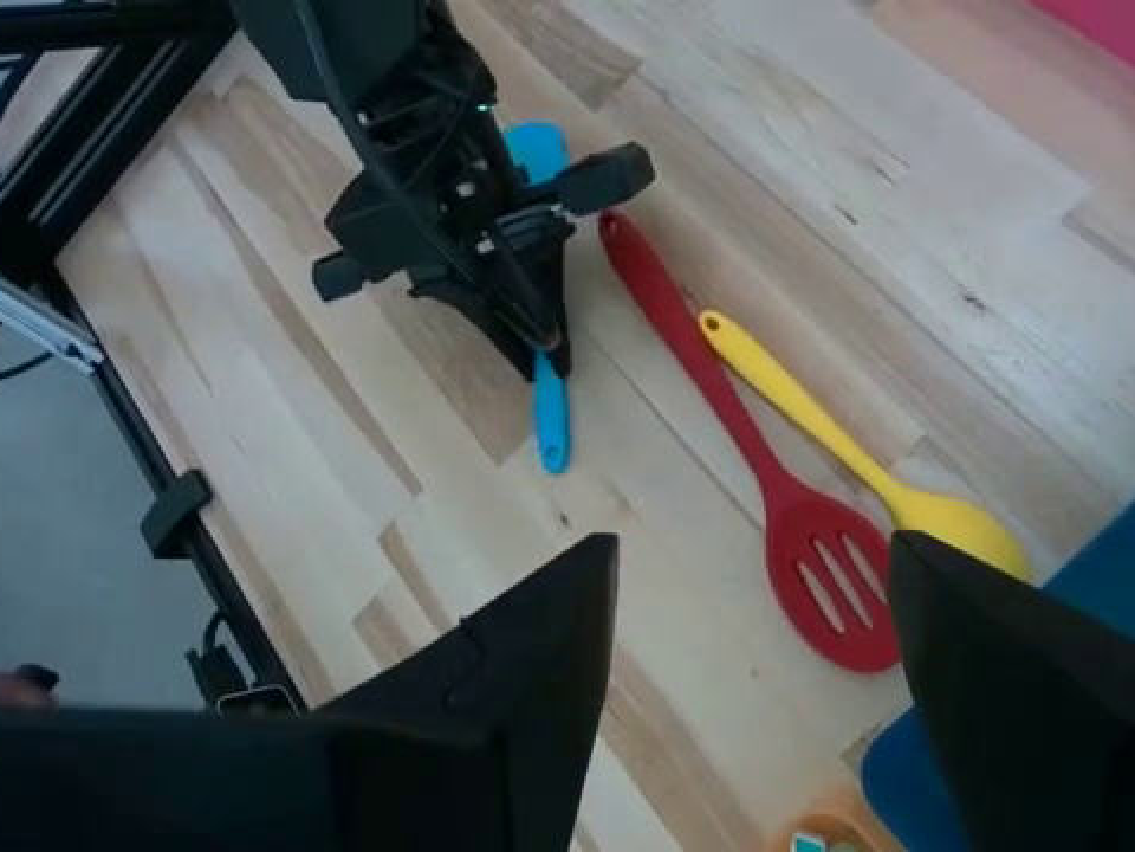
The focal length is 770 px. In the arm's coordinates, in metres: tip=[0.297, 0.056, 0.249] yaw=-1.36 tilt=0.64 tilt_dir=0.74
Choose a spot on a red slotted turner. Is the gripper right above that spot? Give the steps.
Red slotted turner: pixel (833, 602)
Where the gripper would land: (906, 565)
Error right in the picture ≈ -0.033 m
Error up in the picture ≈ -0.016 m
Picture right, in the arm's axes = (cos(yaw), sin(yaw)) = (cos(-1.36), sin(-1.36)) = (0.209, -0.978)
Picture up, in the arm's axes = (-sin(yaw), cos(yaw)) = (0.978, 0.209)
Move = error right * picture right + error up * picture up = -0.033 * (0.209, -0.978) + (-0.016) * (0.978, 0.209) = (-0.023, 0.029) m
New position = tip + move = (0.297, 0.056) + (-0.023, 0.029) = (0.274, 0.085) m
Distance to move = sqrt((-0.023)^2 + 0.029^2) = 0.037 m
Lined up (within 0.02 m)? 0.037 >= 0.02, so no
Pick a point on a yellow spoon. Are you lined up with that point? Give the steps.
Yellow spoon: pixel (916, 512)
Where the gripper would land: (906, 565)
Error right in the picture ≈ 0.006 m
Error up in the picture ≈ 0.023 m
Picture right, in the arm's axes = (cos(yaw), sin(yaw)) = (cos(-1.36), sin(-1.36)) = (0.209, -0.978)
Picture up, in the arm's axes = (-sin(yaw), cos(yaw)) = (0.978, 0.209)
Move = error right * picture right + error up * picture up = 0.006 * (0.209, -0.978) + 0.023 * (0.978, 0.209) = (0.024, -0.001) m
New position = tip + move = (0.297, 0.056) + (0.024, -0.001) = (0.321, 0.055) m
Distance to move = sqrt(0.024^2 + (-0.001)^2) = 0.024 m
Lined up (within 0.02 m)? 0.024 >= 0.02, so no
